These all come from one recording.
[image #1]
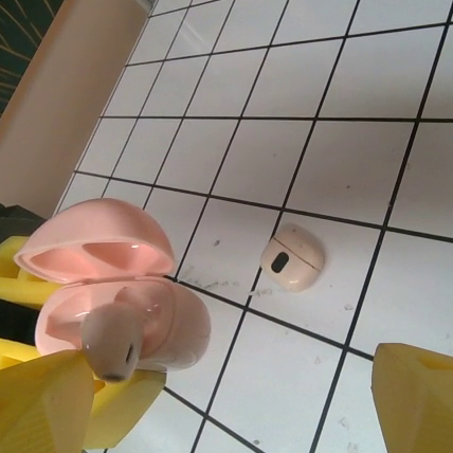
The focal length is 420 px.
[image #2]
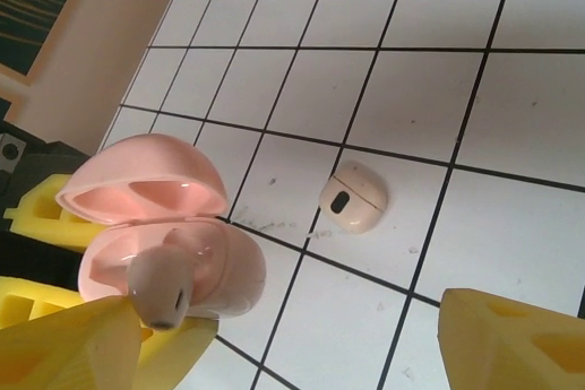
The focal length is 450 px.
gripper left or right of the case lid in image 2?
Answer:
right
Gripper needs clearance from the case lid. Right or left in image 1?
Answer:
right
